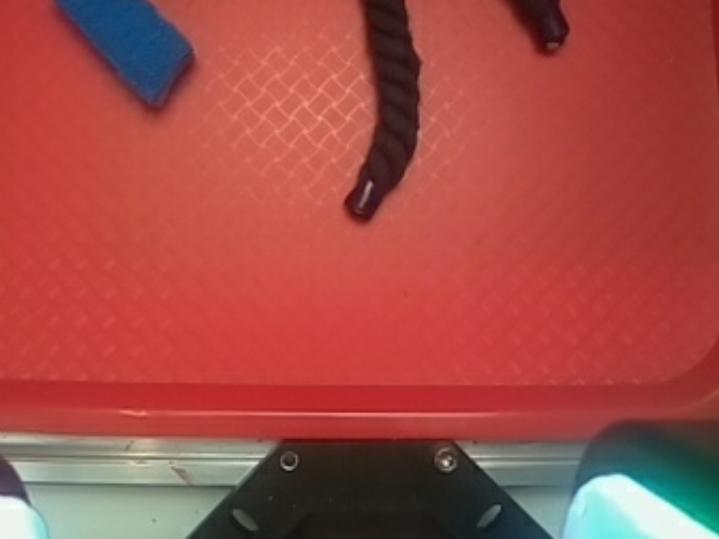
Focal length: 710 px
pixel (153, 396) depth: 28.0 centimetres
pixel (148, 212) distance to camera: 28.7 centimetres
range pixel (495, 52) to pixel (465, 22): 1.8 centimetres
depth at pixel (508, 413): 28.7 centimetres
